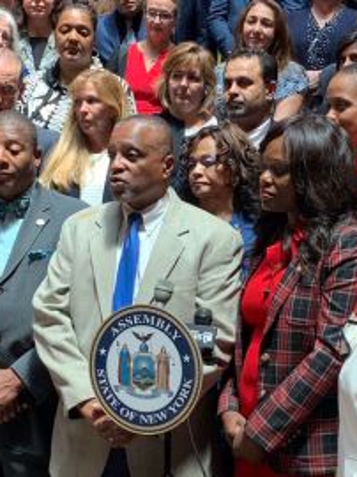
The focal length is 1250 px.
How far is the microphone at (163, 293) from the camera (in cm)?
414.8
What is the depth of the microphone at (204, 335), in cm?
400.4
